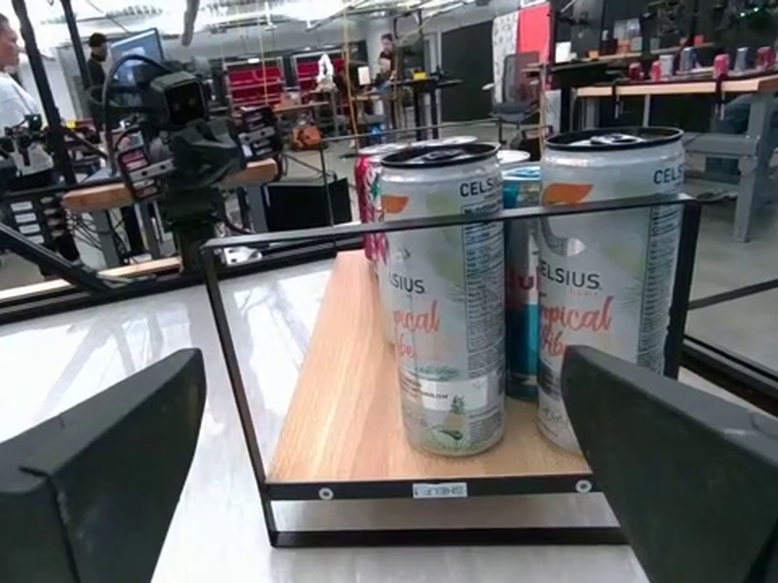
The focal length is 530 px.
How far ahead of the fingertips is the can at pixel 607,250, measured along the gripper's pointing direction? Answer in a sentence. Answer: To be level with the can at pixel 607,250, the gripper must still advance 12 cm.
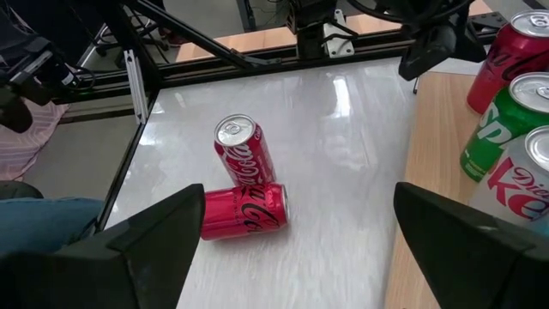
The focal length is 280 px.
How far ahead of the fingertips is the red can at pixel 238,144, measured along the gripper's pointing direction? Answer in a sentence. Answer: To be level with the red can at pixel 238,144, the gripper must still advance 22 cm.
